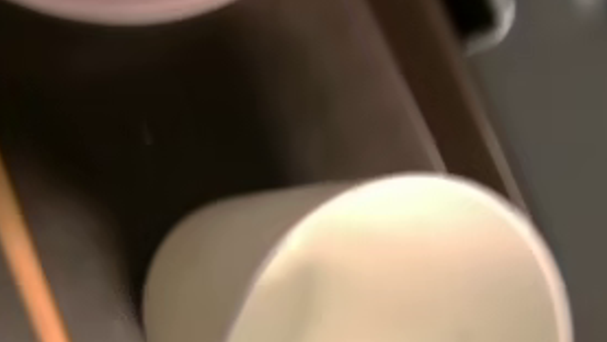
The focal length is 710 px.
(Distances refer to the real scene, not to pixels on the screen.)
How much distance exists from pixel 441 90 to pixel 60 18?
12.0 cm

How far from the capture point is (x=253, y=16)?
210mm

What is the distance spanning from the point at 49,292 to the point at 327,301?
0.076 meters

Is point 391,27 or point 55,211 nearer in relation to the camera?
point 55,211

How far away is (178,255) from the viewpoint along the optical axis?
17.7 centimetres

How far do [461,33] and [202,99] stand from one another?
82 mm

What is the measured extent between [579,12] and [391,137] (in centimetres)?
6.4

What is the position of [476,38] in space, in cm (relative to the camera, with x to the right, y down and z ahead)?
(5.0, -3.9, 22.3)

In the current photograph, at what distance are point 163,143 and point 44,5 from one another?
6.6cm

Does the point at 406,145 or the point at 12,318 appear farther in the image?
the point at 406,145

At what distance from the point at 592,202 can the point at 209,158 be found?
11.3 centimetres

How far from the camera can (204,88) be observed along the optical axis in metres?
0.204

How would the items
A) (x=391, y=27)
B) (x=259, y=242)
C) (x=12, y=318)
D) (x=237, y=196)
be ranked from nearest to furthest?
(x=259, y=242)
(x=12, y=318)
(x=237, y=196)
(x=391, y=27)

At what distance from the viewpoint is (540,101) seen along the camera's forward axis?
0.220m

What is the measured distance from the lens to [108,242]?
191 mm

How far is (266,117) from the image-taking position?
213 mm

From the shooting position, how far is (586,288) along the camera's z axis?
24.3 cm

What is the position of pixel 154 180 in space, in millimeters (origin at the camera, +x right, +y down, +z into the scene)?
(-42, 3, 197)

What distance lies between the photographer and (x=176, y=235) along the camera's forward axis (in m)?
0.192

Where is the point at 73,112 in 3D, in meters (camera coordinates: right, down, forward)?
(-0.062, -0.016, 0.186)

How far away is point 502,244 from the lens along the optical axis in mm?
158

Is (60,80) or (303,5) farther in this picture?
(303,5)

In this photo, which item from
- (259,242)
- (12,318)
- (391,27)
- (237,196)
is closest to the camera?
(259,242)
